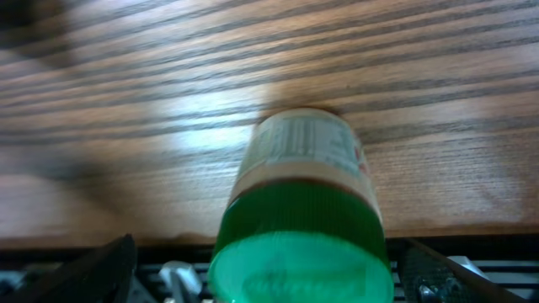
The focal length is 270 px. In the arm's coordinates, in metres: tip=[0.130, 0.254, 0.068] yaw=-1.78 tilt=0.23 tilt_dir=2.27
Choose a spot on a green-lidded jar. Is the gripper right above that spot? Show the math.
Green-lidded jar: pixel (300, 252)
Spot straight below the gripper: (266, 250)
Gap right in the image: about 0.011 m
Gap up in the image: about 0.006 m
Image right, in the arm's axes = (cos(yaw), sin(yaw)) = (cos(-1.78), sin(-1.78)) = (-0.208, -0.978)
Image up, in the arm's axes = (-sin(yaw), cos(yaw)) = (0.978, -0.208)
Move = gap right * image right + gap up * image up = 0.011 * (-0.208, -0.978) + 0.006 * (0.978, -0.208) = (0.004, -0.012) m
Goal = tip + move = (0.130, 0.254) + (0.004, -0.012) = (0.134, 0.242) m
Distance to move = sqrt(0.004^2 + (-0.012)^2) = 0.013 m
Lined up (within 0.02 m)? 0.013 < 0.02, so yes
